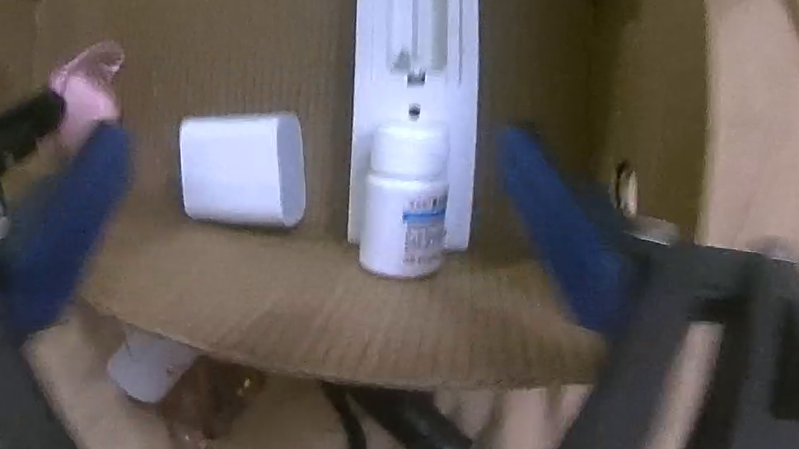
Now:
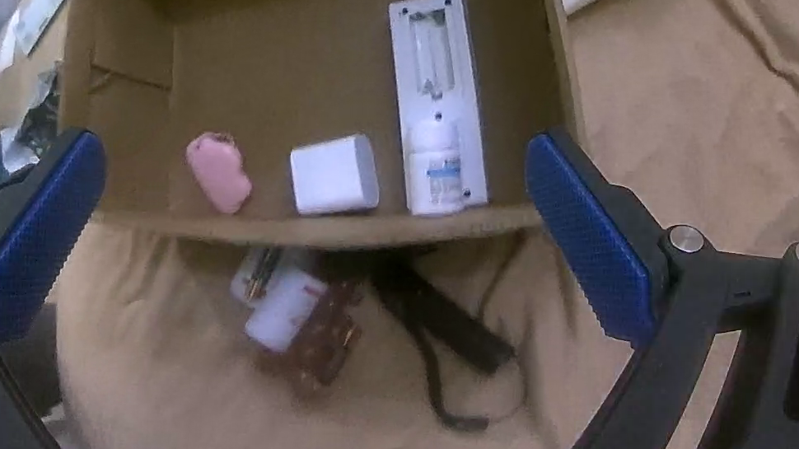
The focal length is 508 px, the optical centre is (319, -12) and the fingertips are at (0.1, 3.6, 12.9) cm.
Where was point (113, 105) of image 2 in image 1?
out of view
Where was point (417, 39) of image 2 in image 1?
out of view
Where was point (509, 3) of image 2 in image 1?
out of view
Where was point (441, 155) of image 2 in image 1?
[419, 188]
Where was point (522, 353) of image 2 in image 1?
[481, 445]
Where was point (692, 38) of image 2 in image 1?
[760, 55]
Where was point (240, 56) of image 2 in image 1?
out of view
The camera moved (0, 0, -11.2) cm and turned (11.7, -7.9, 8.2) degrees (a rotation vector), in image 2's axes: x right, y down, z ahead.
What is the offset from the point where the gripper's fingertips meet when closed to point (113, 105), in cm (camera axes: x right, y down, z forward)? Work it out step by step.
Same point in image 1: out of view, so can't triangulate
Depth: about 32.3 cm
Right of the camera: about -14.2 cm
Down from the camera: about 8.0 cm
From the fingertips = (right, down, depth) - fingertips = (-14.2, 8.0, 32.3) - (0.1, 3.6, 12.9) = (-14.3, 4.4, 19.4) cm
If I closed now, would that point be between the fingertips? no
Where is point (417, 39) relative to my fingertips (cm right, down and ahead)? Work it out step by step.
Same point in image 1: out of view, so can't triangulate
Depth: about 28.9 cm
Right of the camera = (x - centre x) * depth / focal length = (417 - 319) * 28.9 / 508 = 5.6 cm
Down from the camera = (y - centre y) * depth / focal length = (39 - (-12)) * 28.9 / 508 = 2.9 cm
From the fingertips = (right, down, depth) - fingertips = (5.6, 2.9, 28.9) - (0.1, 3.6, 12.9) = (5.5, -0.7, 16.0) cm
If I closed now, would that point be between the fingertips? no
